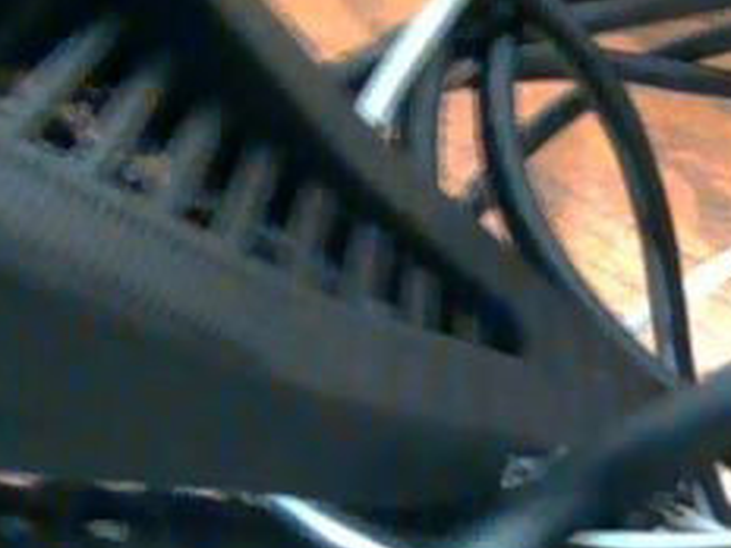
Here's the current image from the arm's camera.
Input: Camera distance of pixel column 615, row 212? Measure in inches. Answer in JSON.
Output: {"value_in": 7.9}
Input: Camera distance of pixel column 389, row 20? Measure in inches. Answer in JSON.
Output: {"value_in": 9.5}
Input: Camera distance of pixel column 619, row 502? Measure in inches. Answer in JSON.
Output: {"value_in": 2.8}
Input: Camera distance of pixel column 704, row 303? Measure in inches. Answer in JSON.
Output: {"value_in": 7.4}
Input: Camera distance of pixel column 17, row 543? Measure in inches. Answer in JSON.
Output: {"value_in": 2.5}
